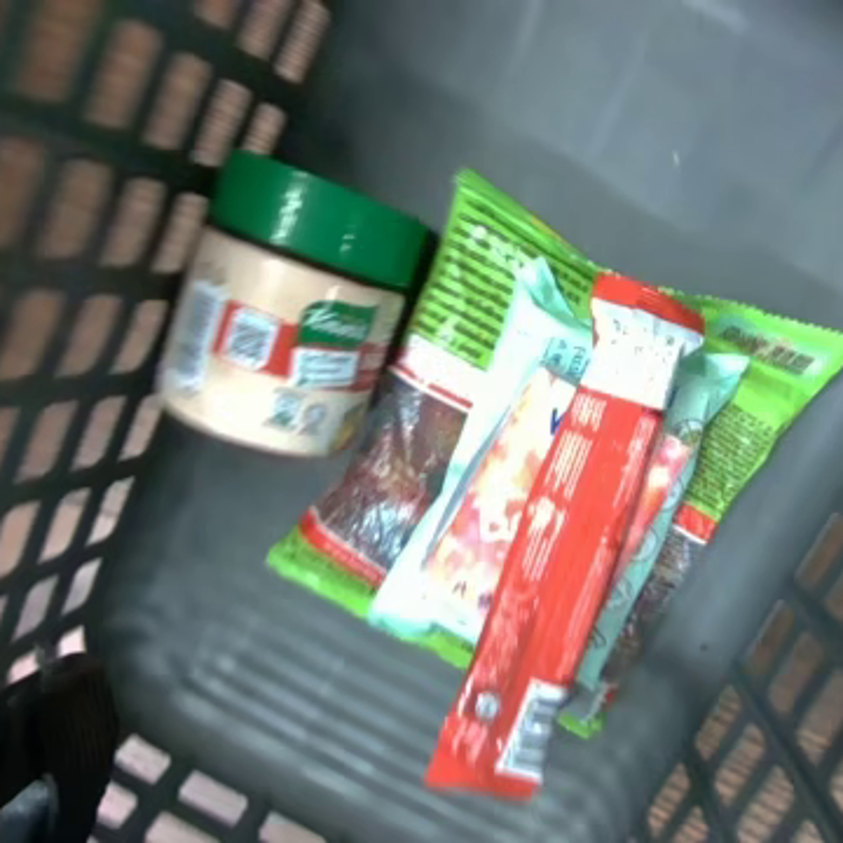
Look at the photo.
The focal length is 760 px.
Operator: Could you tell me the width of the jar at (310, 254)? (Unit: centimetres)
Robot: ~6.2 cm
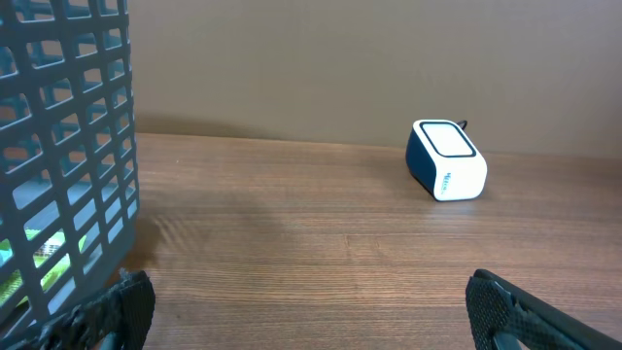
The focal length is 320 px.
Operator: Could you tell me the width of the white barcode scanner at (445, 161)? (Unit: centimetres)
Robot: ~11.8 cm
